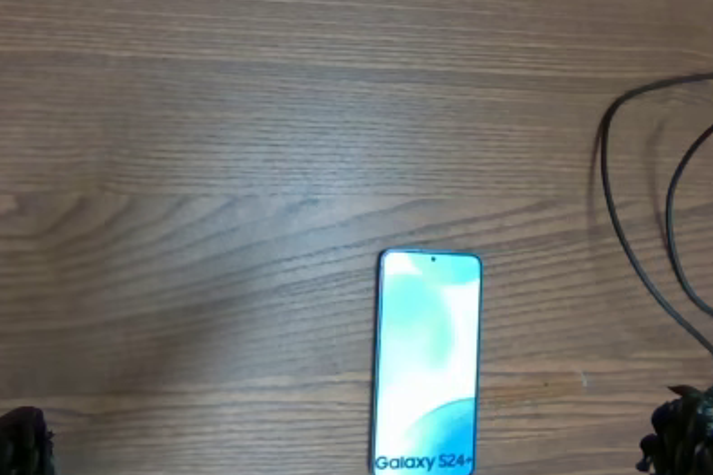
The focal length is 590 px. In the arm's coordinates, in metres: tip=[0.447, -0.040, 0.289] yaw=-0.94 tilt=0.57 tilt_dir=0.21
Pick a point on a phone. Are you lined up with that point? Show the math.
Phone: pixel (430, 279)
Spot straight below the gripper: (217, 310)
Error right in the picture ≈ 0.143 m
Error up in the picture ≈ 0.021 m
Picture right, in the arm's axes = (cos(yaw), sin(yaw)) = (cos(-0.94), sin(-0.94)) = (0.590, -0.808)
Picture up, in the arm's axes = (-sin(yaw), cos(yaw)) = (0.808, 0.590)
Move = error right × picture right + error up × picture up = 0.143 × (0.590, -0.808) + 0.021 × (0.808, 0.590) = (0.101, -0.103) m
Goal = tip + move = (0.447, -0.040) + (0.101, -0.103) = (0.548, -0.143) m
Length of the move = √(0.101² + (-0.103)²) = 0.144 m
Lined up (within 0.02 m)? 0.144 ≥ 0.02, so no
